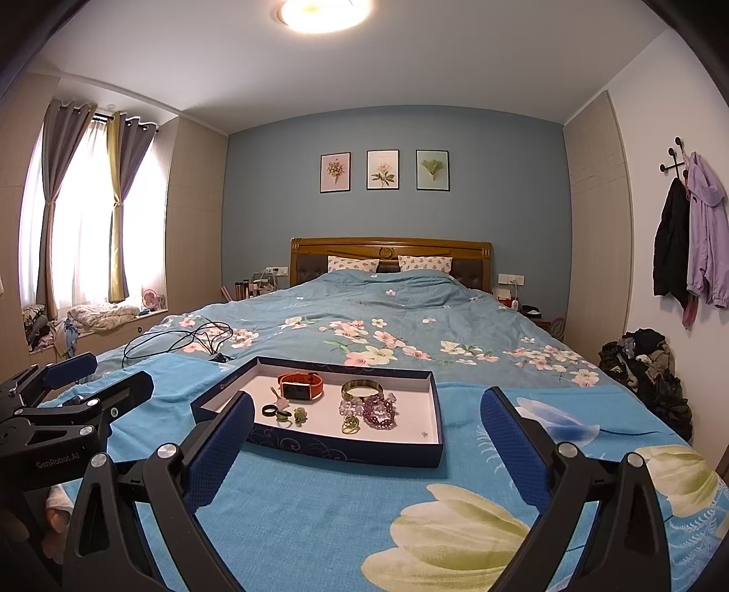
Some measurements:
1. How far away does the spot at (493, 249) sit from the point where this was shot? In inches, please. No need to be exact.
The spot at (493, 249) is at a depth of 88in.
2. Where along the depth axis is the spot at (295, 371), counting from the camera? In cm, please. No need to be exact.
Along the camera's viewing axis, the spot at (295, 371) is 45cm out.
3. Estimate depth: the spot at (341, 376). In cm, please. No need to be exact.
The distance from the camera to the spot at (341, 376) is 44cm.
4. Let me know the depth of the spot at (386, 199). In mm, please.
Measured from the camera, the spot at (386, 199) is 2343mm away.
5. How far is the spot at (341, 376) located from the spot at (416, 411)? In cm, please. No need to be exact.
Going straight from the spot at (341, 376) to the spot at (416, 411) covers 14cm.
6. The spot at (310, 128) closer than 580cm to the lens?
yes
